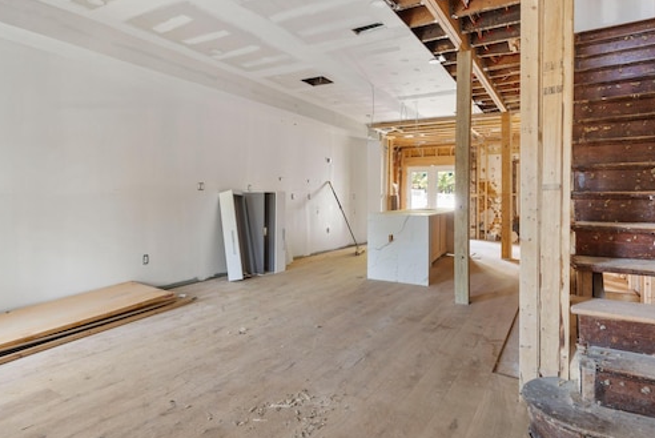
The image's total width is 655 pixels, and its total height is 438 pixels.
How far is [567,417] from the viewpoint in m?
1.65

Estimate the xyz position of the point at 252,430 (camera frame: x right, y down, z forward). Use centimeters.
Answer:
(-38, 106, 191)

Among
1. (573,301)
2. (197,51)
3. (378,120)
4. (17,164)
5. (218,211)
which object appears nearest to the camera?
(573,301)

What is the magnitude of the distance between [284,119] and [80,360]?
479cm

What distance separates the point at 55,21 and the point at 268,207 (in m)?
3.36

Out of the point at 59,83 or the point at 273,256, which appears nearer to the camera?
the point at 59,83

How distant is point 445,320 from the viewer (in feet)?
11.9

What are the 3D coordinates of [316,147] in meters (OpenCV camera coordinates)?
(-0.25, -1.52, 7.53)

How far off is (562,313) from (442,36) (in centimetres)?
319

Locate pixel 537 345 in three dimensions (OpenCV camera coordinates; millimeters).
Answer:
(1128, 674, 2026)

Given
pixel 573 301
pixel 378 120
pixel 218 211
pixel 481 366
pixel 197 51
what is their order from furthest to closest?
pixel 378 120 → pixel 218 211 → pixel 197 51 → pixel 481 366 → pixel 573 301

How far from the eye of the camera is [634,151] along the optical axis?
2.61 meters

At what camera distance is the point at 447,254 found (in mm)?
7416

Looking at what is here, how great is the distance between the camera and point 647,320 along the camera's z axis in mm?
1660

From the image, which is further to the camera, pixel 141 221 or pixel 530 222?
pixel 141 221

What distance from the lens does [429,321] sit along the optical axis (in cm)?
359

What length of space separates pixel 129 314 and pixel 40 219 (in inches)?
51.3

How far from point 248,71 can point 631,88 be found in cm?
432

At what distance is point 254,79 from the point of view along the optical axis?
5.34 m

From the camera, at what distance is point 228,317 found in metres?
3.68

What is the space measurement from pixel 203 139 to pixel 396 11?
3122mm

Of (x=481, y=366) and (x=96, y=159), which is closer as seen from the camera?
(x=481, y=366)

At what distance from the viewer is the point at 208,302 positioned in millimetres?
4174
